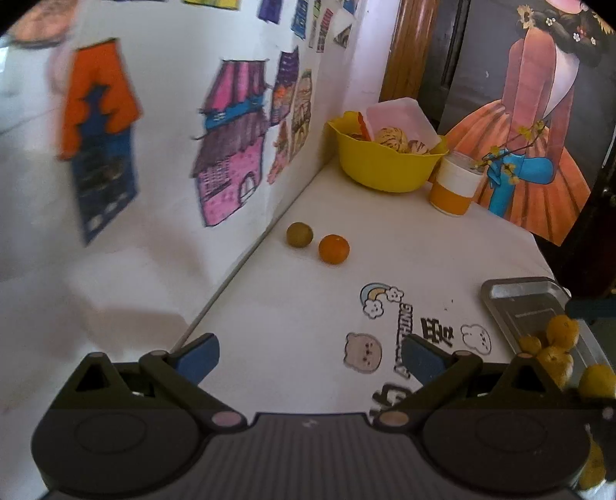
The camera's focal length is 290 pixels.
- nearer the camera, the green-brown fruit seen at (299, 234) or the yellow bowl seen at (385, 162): The green-brown fruit.
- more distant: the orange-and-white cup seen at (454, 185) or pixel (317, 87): The orange-and-white cup seen at (454, 185).
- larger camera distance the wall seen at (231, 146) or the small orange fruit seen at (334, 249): The small orange fruit.
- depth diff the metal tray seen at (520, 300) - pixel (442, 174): -133 millimetres.
